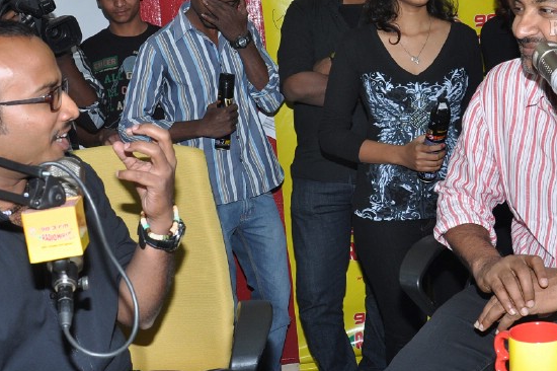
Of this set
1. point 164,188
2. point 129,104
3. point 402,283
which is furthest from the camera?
point 129,104

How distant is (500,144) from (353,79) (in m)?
0.71

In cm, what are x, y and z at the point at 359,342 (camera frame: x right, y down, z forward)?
(38, 73, 360)

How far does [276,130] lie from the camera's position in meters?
3.49

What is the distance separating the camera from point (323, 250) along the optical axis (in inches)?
121

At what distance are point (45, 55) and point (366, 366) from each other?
2117 mm

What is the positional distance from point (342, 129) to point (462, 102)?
0.43m

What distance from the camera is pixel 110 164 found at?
192cm

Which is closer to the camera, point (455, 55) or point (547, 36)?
point (547, 36)

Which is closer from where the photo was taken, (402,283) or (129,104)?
(402,283)

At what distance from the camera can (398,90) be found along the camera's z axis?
8.46ft

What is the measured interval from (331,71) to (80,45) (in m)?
1.26

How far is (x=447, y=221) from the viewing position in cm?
211

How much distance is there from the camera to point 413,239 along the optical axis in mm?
2586

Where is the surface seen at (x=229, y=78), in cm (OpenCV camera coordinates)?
(-19, -42, 304)

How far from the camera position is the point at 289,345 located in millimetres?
3742

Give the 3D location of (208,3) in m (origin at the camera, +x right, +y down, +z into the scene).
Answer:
(-0.28, -0.72, 3.04)

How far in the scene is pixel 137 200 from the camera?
1.94 meters

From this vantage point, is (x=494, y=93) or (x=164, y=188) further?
(x=494, y=93)

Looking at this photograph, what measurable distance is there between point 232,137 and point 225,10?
51 centimetres

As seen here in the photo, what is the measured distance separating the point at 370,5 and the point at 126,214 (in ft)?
4.14

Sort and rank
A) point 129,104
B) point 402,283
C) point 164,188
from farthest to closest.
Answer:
point 129,104 > point 402,283 > point 164,188

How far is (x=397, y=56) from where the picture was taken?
263cm
